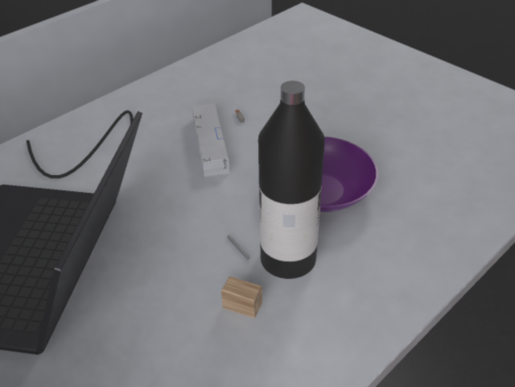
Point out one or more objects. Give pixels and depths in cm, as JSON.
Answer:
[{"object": "block", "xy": [241, 297], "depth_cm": 85.2}, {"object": "laptop", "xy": [41, 245], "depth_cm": 97.0}]

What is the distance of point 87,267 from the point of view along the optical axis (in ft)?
3.121

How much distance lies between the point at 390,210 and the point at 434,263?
129mm

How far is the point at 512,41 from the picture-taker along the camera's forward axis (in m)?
3.145

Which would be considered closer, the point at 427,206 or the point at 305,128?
the point at 305,128

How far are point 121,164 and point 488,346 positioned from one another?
1338 millimetres

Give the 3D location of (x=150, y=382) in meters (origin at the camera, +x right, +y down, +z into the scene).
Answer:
(-0.141, 0.248, 0.801)

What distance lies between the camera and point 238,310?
876 mm

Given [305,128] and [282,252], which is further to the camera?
[282,252]

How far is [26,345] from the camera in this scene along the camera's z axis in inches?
32.78

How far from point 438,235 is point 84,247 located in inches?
21.81

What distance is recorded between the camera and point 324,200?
1.050 meters

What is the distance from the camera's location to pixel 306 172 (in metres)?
0.791

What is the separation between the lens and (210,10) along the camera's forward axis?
62.44 inches

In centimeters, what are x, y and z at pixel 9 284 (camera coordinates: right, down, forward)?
(-37.1, 13.5, 91.3)

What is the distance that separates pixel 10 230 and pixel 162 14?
2.339ft

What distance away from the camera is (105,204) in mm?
900

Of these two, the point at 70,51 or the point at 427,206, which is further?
the point at 70,51
